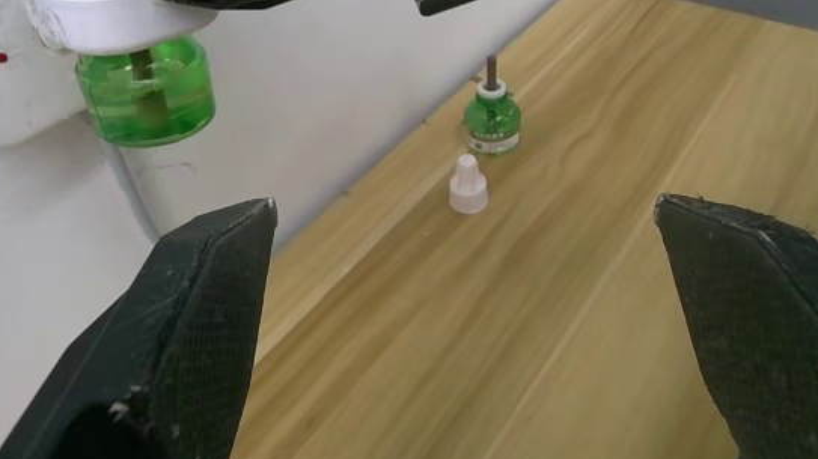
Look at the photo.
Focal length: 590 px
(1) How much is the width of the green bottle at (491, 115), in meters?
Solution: 0.040 meters.
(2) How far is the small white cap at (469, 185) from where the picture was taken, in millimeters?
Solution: 437 millimeters.
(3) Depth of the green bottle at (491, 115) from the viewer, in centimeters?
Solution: 47.2 centimeters.
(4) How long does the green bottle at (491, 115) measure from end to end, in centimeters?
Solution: 8.1 centimeters.
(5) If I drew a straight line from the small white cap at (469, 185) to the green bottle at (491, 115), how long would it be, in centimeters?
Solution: 6.9 centimeters.
